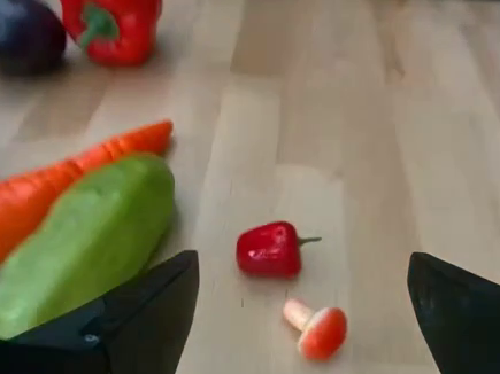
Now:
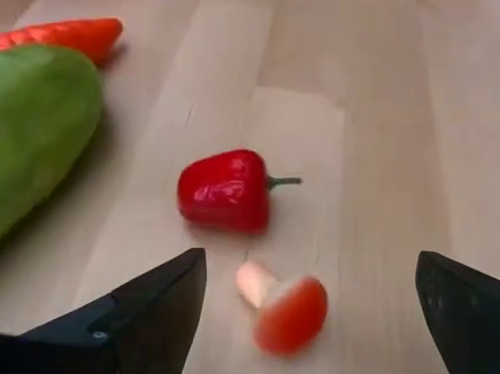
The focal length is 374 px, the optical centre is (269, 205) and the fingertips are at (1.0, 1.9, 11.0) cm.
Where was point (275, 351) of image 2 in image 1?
[314, 360]
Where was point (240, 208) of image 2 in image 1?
[283, 263]
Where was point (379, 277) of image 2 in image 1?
[379, 301]
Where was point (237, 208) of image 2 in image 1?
[281, 263]
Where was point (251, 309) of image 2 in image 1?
[296, 332]
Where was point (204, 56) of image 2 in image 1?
[234, 143]
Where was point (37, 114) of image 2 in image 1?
[146, 209]
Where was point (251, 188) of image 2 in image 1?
[288, 248]
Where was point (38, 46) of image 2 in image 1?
[129, 155]
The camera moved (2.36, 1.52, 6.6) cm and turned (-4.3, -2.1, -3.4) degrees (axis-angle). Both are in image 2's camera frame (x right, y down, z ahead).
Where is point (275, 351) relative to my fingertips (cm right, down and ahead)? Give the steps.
Same point in image 1: (314, 360)
Lens distortion: small
Corrected for the turn = (314, 360) rotated by (4.3, 2.1, 3.4) degrees = (318, 331)
Disparity in x = 318 - 275 = 43 px
Pixels from centre = 318 - 269 = 49 px
Depth = (focal length × move right - pixels from centre × move ahead) / disparity = (374 × 2.36 - 49 × 6.6) / 43 = (882.64 - 323.4) / 43 = 559.24 / 43 = 13.0 cm
Right of the camera = (x - centre x) × depth / focal length = (275 - 269) × 13.0 / 374 = 0.2 cm
Down from the camera = (y - centre y) × depth / focal length = (351 - 205) × 13.0 / 374 = 5.1 cm
Offset = (right, down, depth) - fingertips = (0.2, 5.1, 13.0) - (1.0, 1.9, 11.0) = (-0.8, 3.2, 2.0) cm
Between the fingers? no
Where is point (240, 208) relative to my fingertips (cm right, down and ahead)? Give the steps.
Same point in image 1: (283, 263)
Lens distortion: small
Corrected for the turn = (283, 263) rotated by (4.3, 2.1, 3.4) degrees = (294, 236)
Disparity in x = 294 - 240 = 54 px
Pixels from centre = 294 - 269 = 25 px
Depth = (focal length × move right - pixels from centre × move ahead) / disparity = (374 × 2.36 - 25 × 6.6) / 54 = (882.64 - 165) / 54 = 717.64 / 54 = 13.3 cm
Right of the camera = (x - centre x) × depth / focal length = (240 - 269) × 13.3 / 374 = -1.0 cm
Down from the camera = (y - centre y) × depth / focal length = (208 - 205) × 13.3 / 374 = 0.1 cm
Offset = (right, down, depth) - fingertips = (-1.0, 0.1, 13.3) - (1.0, 1.9, 11.0) = (-2.0, -1.8, 2.3) cm
Between the fingers? no
